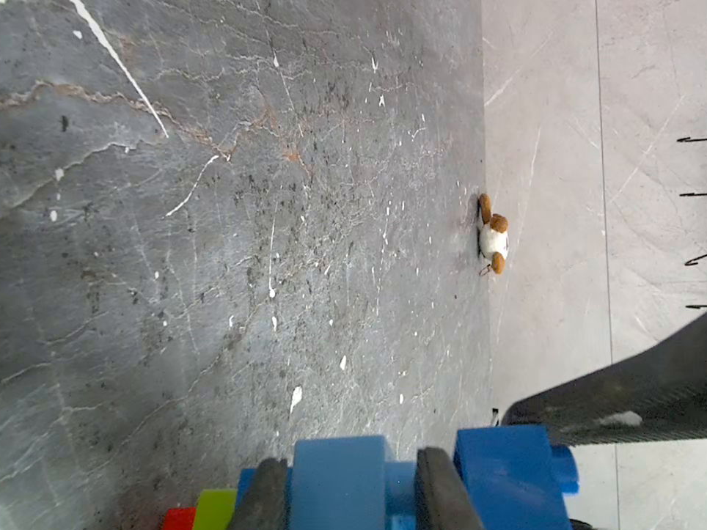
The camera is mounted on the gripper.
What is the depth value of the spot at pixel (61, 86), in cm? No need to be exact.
12 centimetres
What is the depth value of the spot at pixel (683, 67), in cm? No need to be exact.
71 centimetres
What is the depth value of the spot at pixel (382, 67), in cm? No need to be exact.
33 centimetres
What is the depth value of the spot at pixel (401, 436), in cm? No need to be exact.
37 centimetres
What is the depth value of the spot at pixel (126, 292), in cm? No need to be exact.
14 centimetres
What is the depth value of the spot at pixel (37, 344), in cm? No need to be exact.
12 centimetres
